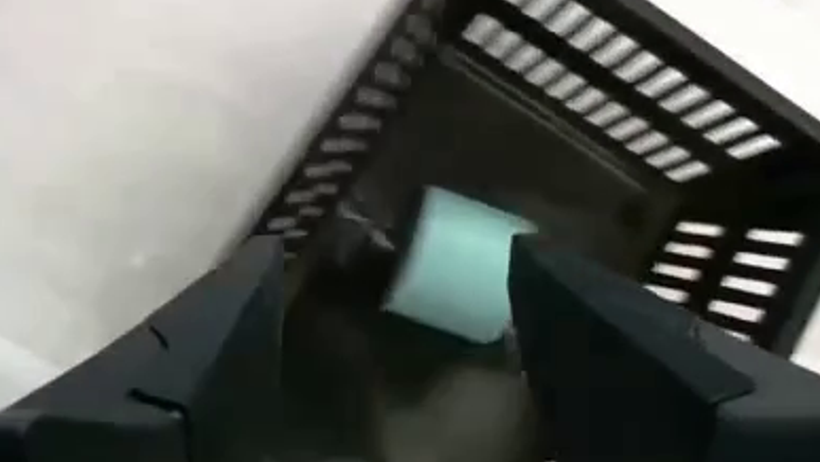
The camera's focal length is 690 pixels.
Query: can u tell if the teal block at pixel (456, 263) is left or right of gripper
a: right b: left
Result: a: right
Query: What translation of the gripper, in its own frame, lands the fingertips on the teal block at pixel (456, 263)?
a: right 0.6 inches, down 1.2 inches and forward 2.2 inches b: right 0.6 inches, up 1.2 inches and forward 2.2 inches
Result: a: right 0.6 inches, down 1.2 inches and forward 2.2 inches
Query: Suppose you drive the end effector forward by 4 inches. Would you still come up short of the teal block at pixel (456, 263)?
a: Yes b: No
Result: b: No
